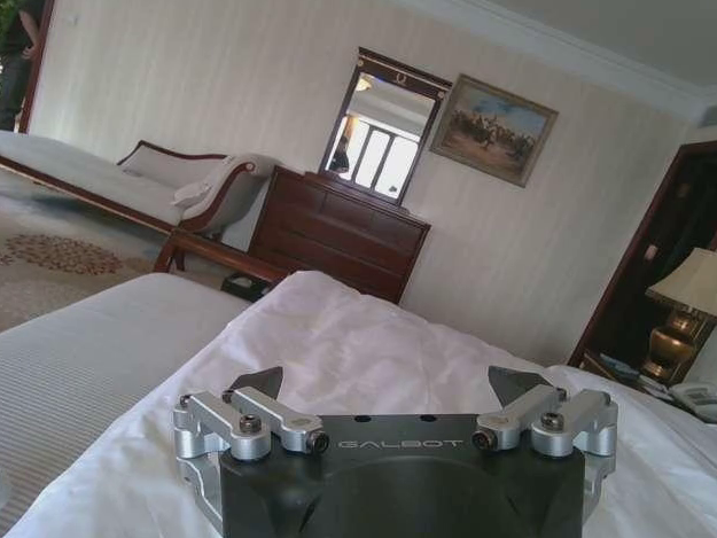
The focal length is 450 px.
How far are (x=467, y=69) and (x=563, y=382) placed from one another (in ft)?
8.404

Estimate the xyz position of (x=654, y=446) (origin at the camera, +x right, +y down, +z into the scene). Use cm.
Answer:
(81.0, 48.7, 122.1)

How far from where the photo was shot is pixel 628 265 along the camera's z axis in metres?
3.371

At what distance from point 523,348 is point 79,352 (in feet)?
11.047

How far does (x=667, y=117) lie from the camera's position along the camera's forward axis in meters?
3.309

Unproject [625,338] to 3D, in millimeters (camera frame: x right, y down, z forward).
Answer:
(1991, 522, 3337)

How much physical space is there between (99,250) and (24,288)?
2.477 feet

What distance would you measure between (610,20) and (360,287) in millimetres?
2335

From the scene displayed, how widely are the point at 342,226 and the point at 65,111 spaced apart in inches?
94.44

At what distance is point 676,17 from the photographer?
253.9 centimetres

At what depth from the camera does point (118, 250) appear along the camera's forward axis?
287.2 centimetres

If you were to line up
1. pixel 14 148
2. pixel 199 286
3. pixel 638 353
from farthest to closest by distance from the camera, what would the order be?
pixel 638 353, pixel 14 148, pixel 199 286

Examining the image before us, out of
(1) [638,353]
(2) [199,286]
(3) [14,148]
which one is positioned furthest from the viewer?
(1) [638,353]

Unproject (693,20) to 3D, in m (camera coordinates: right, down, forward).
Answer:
(1.865, -1.387, 2.506)

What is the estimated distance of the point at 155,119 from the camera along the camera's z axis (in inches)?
138.28

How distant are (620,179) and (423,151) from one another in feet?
4.935

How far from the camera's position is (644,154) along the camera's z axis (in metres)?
3.366

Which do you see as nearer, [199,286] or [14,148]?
[199,286]

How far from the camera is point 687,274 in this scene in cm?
225.7

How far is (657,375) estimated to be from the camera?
7.711ft

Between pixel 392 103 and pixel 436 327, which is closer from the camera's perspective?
pixel 436 327

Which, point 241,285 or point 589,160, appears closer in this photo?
point 241,285

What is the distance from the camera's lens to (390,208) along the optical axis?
3.167m
